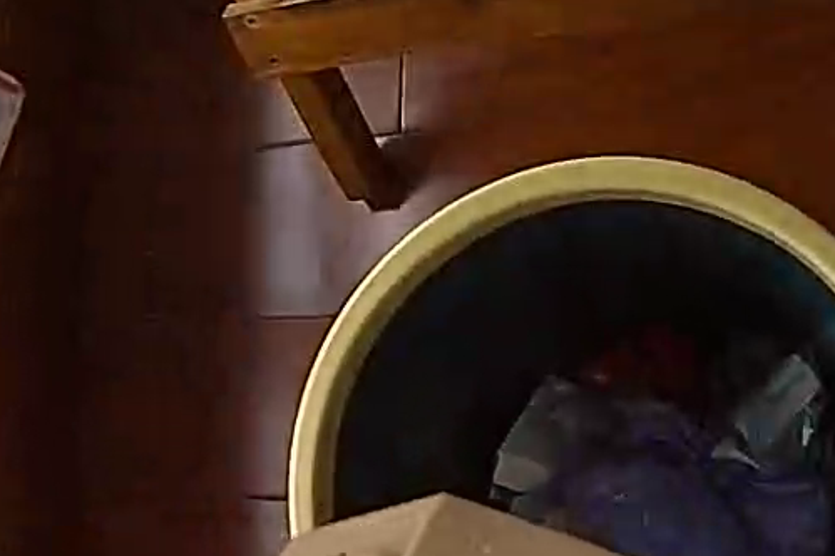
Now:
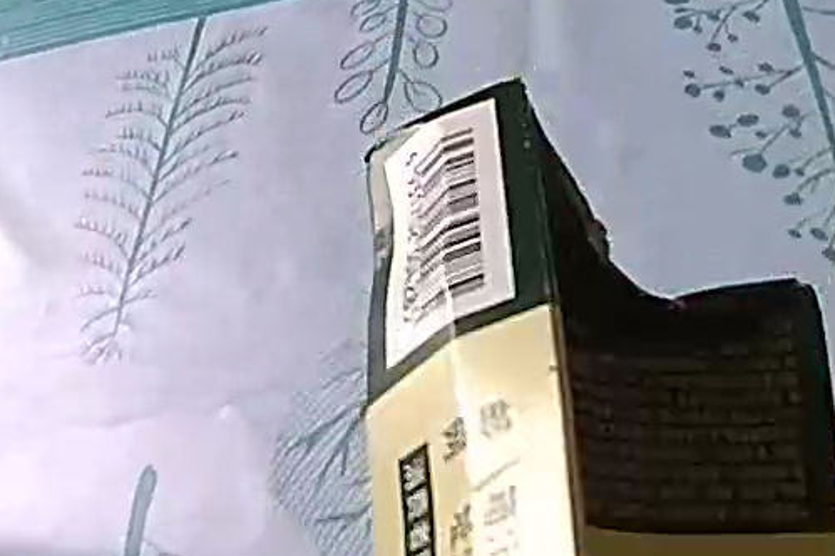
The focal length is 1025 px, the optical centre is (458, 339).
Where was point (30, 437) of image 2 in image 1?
out of view
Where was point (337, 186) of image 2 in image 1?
out of view
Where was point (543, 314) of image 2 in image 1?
moved
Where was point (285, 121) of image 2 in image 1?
out of view
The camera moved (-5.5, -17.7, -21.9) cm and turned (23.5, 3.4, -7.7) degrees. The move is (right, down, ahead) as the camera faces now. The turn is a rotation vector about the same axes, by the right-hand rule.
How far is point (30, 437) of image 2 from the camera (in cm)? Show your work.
Match in image 1: out of view, so can't triangulate
Depth by eye ≈ 28.3 cm
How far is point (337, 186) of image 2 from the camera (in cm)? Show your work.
Match in image 1: out of view, so can't triangulate
Depth by eye ≈ 30.2 cm
